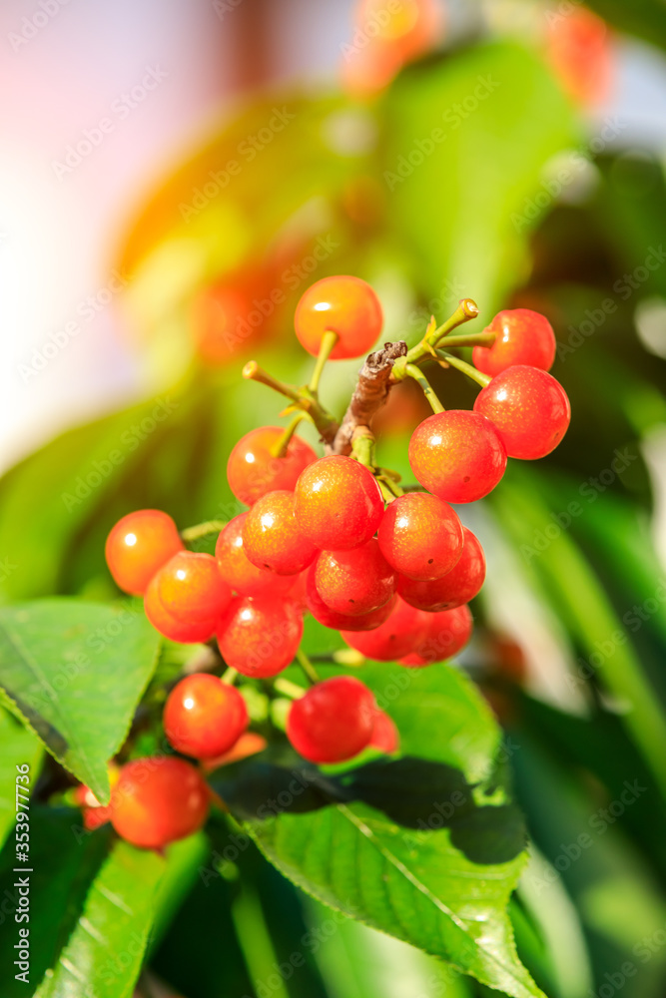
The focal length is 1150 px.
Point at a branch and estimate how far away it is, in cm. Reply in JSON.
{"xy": [367, 394], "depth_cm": 21.8}
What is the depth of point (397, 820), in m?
0.27
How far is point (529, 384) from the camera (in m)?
0.21
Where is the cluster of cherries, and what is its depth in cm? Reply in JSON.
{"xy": [326, 560], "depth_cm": 21.9}
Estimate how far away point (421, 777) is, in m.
0.28
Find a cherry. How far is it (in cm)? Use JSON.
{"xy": [526, 410], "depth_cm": 21.4}
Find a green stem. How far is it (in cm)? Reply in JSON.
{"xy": [297, 398], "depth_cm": 22.5}
